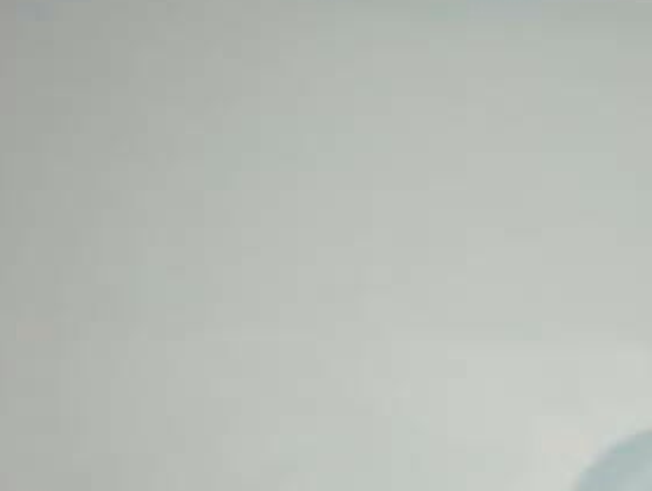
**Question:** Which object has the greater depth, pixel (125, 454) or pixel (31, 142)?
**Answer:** pixel (31, 142)

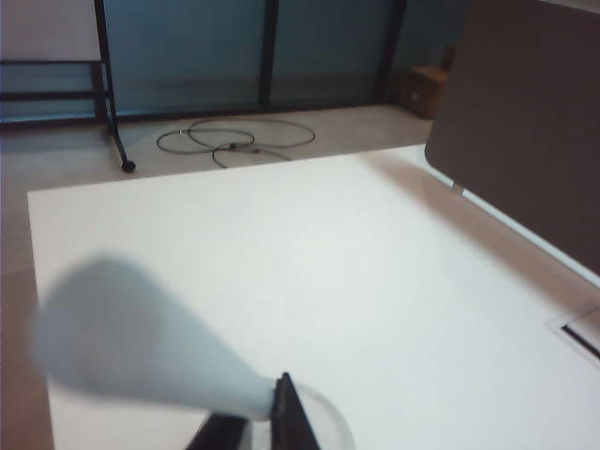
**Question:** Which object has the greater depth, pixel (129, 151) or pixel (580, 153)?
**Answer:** pixel (129, 151)

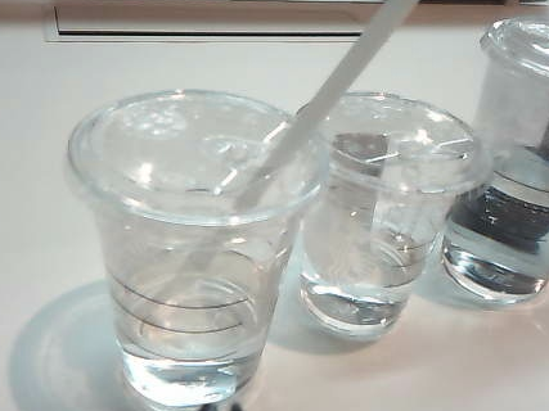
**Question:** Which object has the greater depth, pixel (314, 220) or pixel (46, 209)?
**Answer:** pixel (46, 209)

